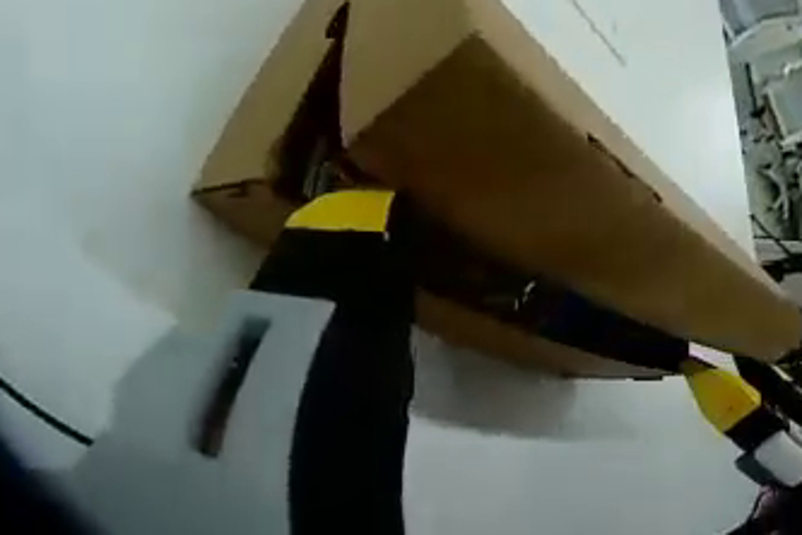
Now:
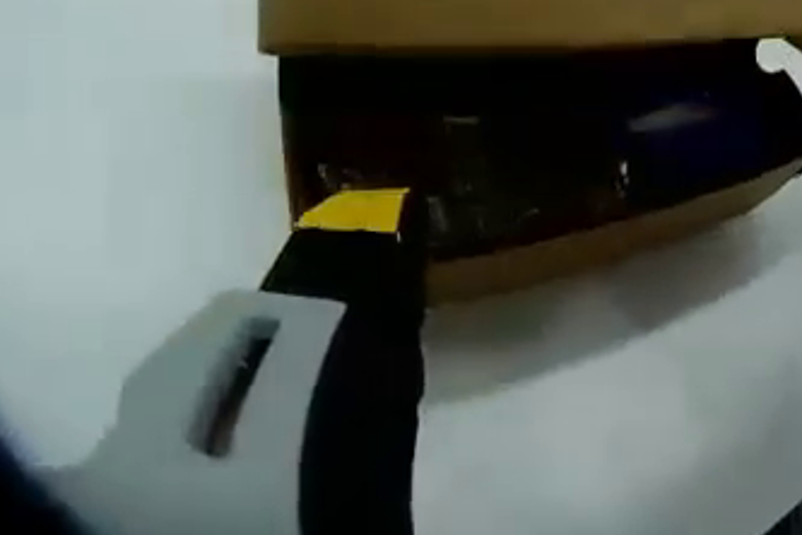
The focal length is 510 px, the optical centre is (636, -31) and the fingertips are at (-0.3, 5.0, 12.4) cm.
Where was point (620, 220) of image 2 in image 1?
[497, 319]
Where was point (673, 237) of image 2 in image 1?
[504, 355]
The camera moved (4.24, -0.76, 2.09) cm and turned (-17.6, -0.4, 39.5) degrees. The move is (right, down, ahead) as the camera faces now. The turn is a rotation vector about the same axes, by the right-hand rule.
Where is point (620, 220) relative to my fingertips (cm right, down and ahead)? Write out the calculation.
In image 1: (497, 319)
Lens distortion: too large to triangulate
Depth by eye ~ 18.5 cm
Right of the camera ~ -0.7 cm
Down from the camera ~ 9.9 cm
From the fingertips = (right, down, depth) - fingertips = (-0.7, 9.9, 18.5) - (-0.3, 5.0, 12.4) = (-0.4, 4.9, 6.1) cm
Between the fingers? no
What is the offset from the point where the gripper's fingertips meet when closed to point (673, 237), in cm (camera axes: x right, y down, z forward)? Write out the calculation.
In image 1: (504, 355)
Lens distortion: too large to triangulate
Depth by eye ~ 27.4 cm
Right of the camera ~ 2.2 cm
Down from the camera ~ 16.0 cm
From the fingertips = (right, down, depth) - fingertips = (2.2, 16.0, 27.4) - (-0.3, 5.0, 12.4) = (2.5, 11.0, 15.0) cm
Between the fingers? no
